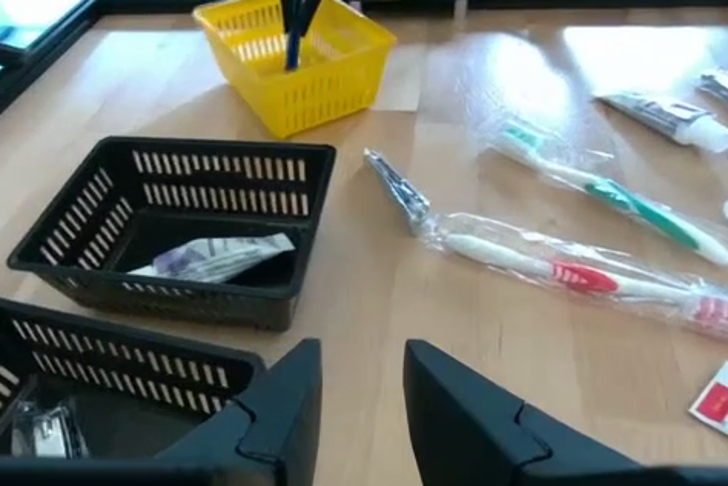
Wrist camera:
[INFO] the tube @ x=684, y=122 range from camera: 0.33 m.
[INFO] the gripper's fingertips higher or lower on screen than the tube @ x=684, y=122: Lower.
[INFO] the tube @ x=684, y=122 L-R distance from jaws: Right 0.24 m.
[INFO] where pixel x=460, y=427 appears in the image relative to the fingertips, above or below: Below.
